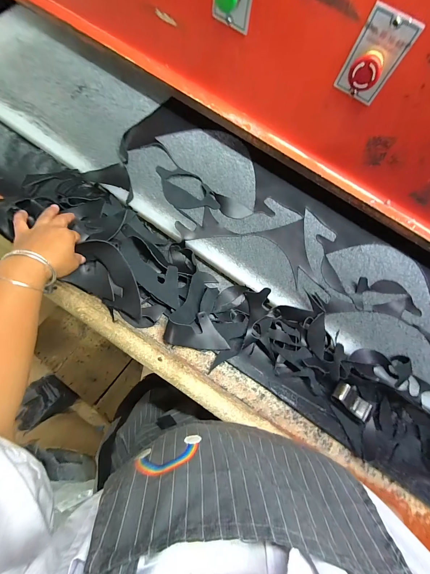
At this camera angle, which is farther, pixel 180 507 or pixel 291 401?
pixel 291 401

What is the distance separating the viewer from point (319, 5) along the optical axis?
0.296 m

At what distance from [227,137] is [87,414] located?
144.7 cm

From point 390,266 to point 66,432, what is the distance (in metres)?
1.315

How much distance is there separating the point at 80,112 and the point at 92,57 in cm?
14.2

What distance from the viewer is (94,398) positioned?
3.960 feet

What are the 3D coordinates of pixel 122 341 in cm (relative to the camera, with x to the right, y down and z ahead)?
(-16.1, 9.6, 42.0)

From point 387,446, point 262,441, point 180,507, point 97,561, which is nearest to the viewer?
point 97,561

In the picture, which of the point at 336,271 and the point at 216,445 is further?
the point at 336,271

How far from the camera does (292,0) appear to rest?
1.006 ft

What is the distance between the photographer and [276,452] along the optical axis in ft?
0.822

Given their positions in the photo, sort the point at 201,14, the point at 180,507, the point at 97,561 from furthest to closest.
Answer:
the point at 201,14, the point at 180,507, the point at 97,561

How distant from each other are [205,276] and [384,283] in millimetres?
372

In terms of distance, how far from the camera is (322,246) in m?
0.508

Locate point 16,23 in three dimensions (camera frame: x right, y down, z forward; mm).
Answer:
(-461, -610, 558)

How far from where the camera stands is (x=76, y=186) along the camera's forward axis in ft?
1.749

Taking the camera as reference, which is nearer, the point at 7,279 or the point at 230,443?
the point at 230,443

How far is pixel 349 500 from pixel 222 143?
2.028ft

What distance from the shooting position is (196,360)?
46.0cm

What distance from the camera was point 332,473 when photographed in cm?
23.4

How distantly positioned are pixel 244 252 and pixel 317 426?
357 mm

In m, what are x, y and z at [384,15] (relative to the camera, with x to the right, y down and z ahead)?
(0.191, -0.305, 0.271)

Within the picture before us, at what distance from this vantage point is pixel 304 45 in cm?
34.0
